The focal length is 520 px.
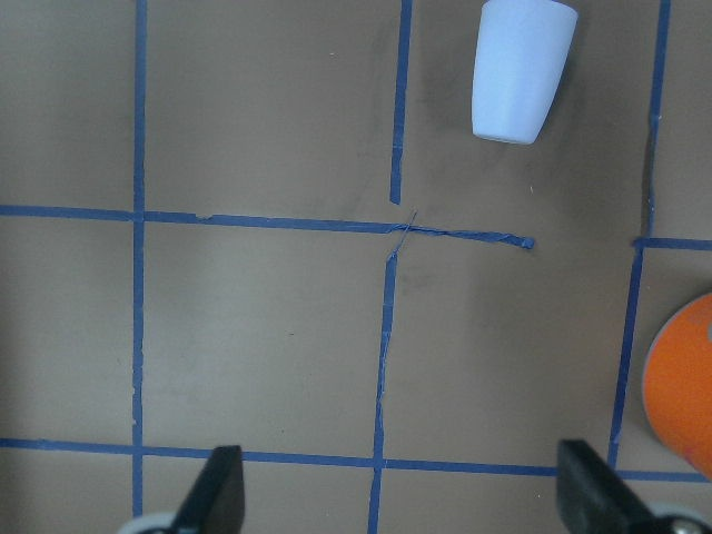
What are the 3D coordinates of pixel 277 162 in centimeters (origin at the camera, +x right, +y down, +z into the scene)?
(-7.5, -10.0, 48.6)

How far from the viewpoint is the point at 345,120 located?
481mm

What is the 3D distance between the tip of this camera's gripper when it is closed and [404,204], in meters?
0.352

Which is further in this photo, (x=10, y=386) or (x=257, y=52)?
(x=10, y=386)

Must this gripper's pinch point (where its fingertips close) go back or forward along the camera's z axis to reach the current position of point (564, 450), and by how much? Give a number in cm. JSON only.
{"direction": "back", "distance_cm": 2.0}

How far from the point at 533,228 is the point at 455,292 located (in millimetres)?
95

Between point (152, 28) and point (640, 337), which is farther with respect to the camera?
point (640, 337)

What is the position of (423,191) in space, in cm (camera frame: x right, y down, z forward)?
(6.2, -7.3, 48.9)

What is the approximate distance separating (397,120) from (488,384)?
0.270 metres

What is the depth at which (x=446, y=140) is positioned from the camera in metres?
0.483

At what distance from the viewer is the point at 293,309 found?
503 mm

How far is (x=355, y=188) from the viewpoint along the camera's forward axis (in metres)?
0.489

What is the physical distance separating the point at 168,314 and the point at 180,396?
0.276 feet

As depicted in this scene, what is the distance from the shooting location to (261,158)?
486 mm

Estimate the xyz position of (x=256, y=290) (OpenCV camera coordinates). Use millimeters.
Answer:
(-98, 21, 501)

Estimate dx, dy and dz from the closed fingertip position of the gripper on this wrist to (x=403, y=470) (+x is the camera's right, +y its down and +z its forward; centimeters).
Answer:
(3.4, 14.6, 36.2)

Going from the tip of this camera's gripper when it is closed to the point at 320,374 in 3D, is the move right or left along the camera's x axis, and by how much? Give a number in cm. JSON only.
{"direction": "left", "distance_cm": 4.8}

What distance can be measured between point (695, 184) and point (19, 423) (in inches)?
27.72

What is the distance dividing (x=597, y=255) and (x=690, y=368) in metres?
0.126

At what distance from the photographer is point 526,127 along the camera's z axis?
425mm

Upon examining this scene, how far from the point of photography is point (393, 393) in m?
0.512

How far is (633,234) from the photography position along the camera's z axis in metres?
0.493

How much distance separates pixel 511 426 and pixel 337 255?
9.60 inches

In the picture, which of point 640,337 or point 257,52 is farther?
point 640,337

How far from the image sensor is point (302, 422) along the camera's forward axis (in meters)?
0.517
